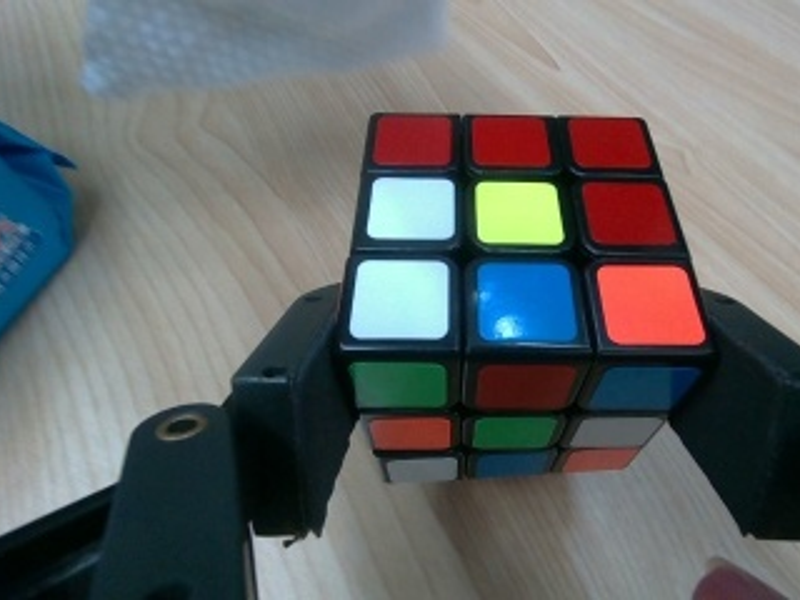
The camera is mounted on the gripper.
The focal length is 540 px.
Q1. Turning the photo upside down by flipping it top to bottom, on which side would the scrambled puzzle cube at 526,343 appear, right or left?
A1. right

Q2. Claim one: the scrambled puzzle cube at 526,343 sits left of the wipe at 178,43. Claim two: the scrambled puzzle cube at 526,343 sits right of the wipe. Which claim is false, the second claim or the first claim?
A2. the first claim

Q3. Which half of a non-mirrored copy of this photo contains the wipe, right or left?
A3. left

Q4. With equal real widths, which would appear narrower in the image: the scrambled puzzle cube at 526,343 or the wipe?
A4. the wipe

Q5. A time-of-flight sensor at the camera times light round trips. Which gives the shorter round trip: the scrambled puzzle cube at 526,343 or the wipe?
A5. the scrambled puzzle cube

